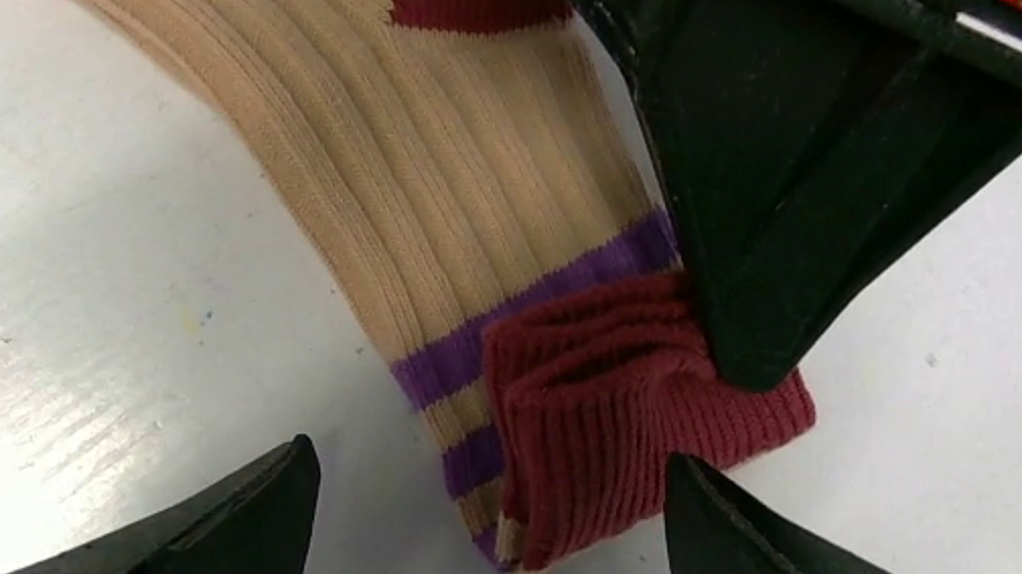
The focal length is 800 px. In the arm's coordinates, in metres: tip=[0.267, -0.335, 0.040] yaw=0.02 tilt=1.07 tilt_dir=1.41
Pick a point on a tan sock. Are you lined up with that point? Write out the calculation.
Tan sock: pixel (404, 74)
Spot straight below the gripper: (456, 470)
Offset right in the image ≈ -0.015 m
Offset up in the image ≈ 0.087 m
Image right, in the arm's axes = (cos(yaw), sin(yaw)) = (cos(0.02), sin(0.02)) = (1.000, 0.020)
Image up, in the arm's axes = (-sin(yaw), cos(yaw)) = (-0.020, 1.000)
Move = offset right × image right + offset up × image up = -0.015 × (1.000, 0.020) + 0.087 × (-0.020, 1.000) = (-0.017, 0.087) m
New position = tip + move = (0.267, -0.335) + (-0.017, 0.087) = (0.250, -0.248) m
Length of the move = √((-0.017)² + 0.087²) = 0.089 m
Lined up (within 0.02 m)? 0.089 ≥ 0.02, so no
